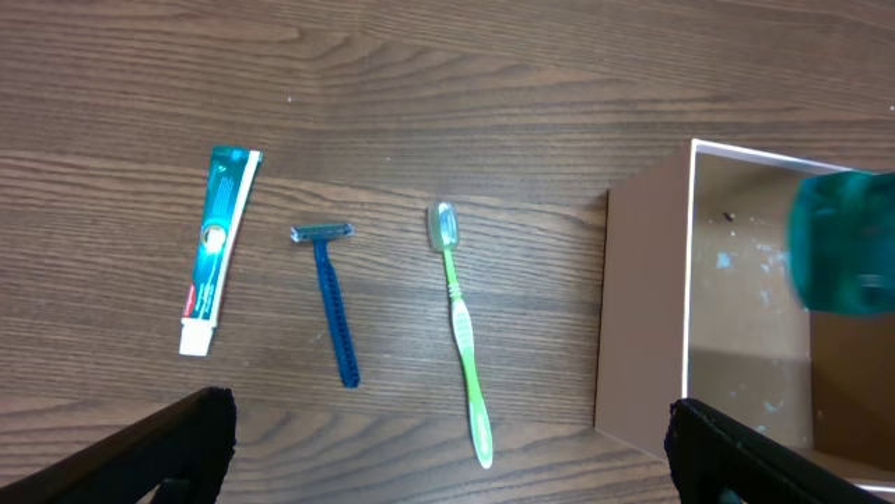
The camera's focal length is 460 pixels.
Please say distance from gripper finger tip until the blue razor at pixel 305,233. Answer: It's 9.3 inches.
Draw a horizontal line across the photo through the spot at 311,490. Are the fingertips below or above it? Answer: In the photo, the fingertips are above the spot at 311,490.
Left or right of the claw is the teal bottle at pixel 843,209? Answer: Right for the teal bottle at pixel 843,209.
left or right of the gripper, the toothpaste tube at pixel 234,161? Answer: From what I can see, left.
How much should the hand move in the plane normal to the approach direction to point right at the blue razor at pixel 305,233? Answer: It's 3.8 inches left and 2.0 inches down.
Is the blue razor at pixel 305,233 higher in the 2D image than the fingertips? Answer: Yes.
